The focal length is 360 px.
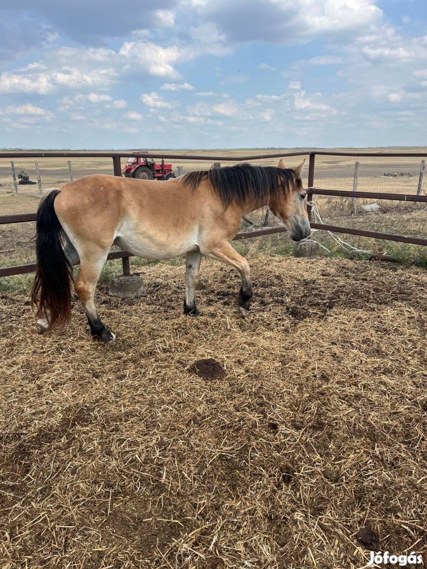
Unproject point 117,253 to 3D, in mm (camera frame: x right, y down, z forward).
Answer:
(-1251, -408, 4738)

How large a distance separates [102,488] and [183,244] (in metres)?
2.32

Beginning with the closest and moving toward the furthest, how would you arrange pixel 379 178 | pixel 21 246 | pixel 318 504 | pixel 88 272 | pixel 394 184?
pixel 318 504 < pixel 88 272 < pixel 21 246 < pixel 394 184 < pixel 379 178

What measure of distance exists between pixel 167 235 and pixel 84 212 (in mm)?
803

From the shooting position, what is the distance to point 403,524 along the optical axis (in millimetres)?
1808

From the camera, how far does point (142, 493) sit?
1978 millimetres

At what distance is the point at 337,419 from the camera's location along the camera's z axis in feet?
8.12

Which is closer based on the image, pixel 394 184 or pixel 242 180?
pixel 242 180

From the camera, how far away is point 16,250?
7.22 m

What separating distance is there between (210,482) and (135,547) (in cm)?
49

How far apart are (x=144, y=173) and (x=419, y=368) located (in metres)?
18.6

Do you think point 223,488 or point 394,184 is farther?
point 394,184

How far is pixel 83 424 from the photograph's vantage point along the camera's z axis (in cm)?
246

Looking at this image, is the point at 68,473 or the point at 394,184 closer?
the point at 68,473

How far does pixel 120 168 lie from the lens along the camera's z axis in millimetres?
4676

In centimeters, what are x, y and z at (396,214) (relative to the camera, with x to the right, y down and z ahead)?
(594, -229, 1186)

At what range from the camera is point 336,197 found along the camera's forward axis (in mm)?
17844

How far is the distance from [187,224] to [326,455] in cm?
241

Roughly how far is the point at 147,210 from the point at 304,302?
7.31 feet

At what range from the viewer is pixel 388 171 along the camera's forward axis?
42812 mm

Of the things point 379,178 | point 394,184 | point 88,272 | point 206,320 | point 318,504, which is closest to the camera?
point 318,504

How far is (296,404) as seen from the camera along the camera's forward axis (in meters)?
2.62

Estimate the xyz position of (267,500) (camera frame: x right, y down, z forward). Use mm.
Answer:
(282, 1141, 1922)
